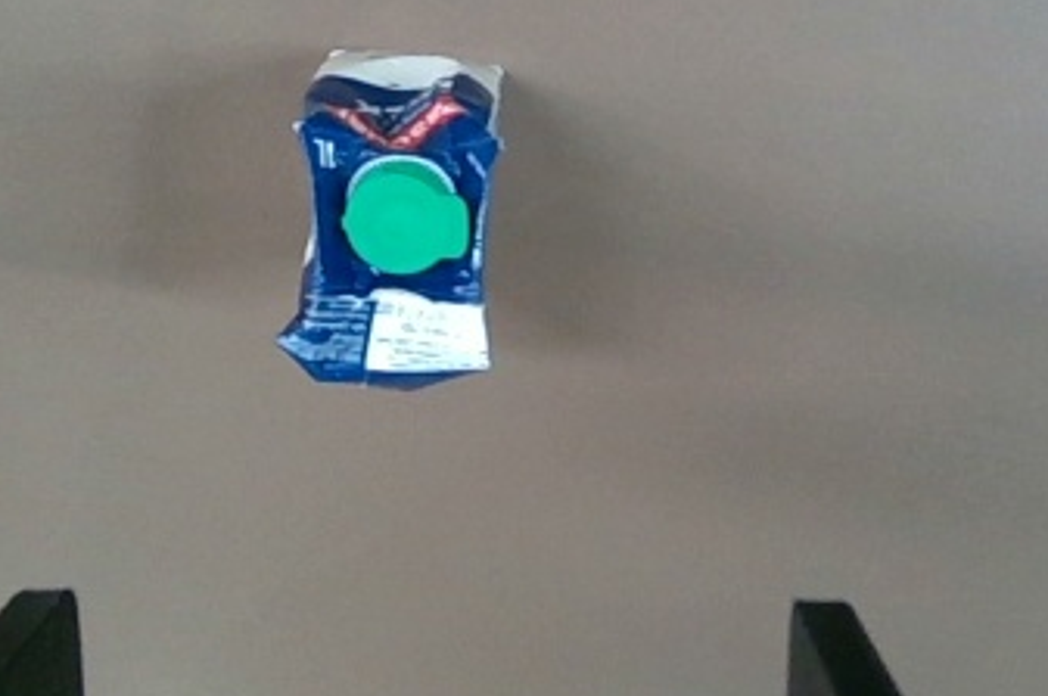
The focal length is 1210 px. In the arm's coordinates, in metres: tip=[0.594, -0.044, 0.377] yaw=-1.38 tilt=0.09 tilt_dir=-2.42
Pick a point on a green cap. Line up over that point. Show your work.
Green cap: at (405, 219)
Where the gripper would land: (454, 276)
Error right in the picture ≈ -0.013 m
Error up in the picture ≈ 0.018 m
Picture right, in the arm's axes = (cos(yaw), sin(yaw)) = (cos(-1.38), sin(-1.38)) = (0.190, -0.982)
Picture up, in the arm's axes = (-sin(yaw), cos(yaw)) = (0.982, 0.190)
Move = error right × picture right + error up × picture up = -0.013 × (0.190, -0.982) + 0.018 × (0.982, 0.190) = (0.015, 0.016) m
New position = tip + move = (0.594, -0.044) + (0.015, 0.016) = (0.609, -0.028) m
Distance to move = √(0.015² + 0.016²) = 0.022 m
Lined up already (within 0.02 m)? 0.022 ≥ 0.02, so no
